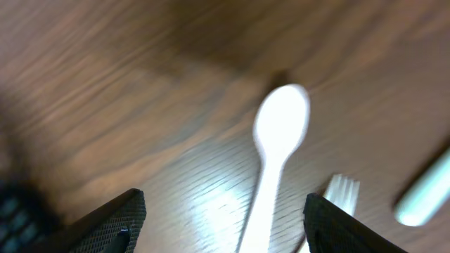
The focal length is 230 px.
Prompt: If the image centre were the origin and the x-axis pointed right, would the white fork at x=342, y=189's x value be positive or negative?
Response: positive

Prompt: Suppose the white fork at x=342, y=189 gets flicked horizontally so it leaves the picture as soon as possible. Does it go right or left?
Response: right

